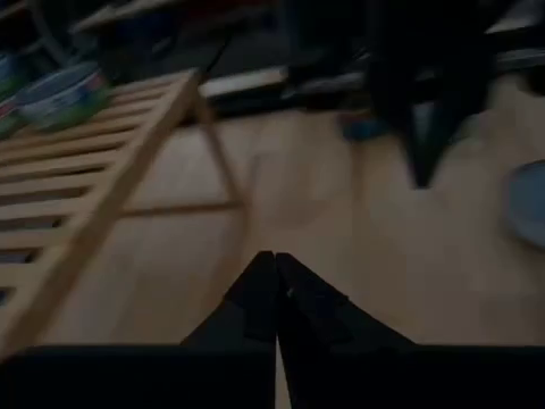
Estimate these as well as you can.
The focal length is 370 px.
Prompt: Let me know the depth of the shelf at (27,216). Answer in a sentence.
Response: Looking through the camera, the shelf at (27,216) is about 0.22 metres away.

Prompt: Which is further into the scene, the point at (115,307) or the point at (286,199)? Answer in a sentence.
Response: Comparing the point at (115,307) with the point at (286,199), the object at greater depth is the point at (286,199).

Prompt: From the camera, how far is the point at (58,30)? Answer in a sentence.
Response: The estimated depth of the point at (58,30) from the camera is 2.93 metres.

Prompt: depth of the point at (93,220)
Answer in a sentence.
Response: In this image, the depth of the point at (93,220) is roughly 0.21 metres.

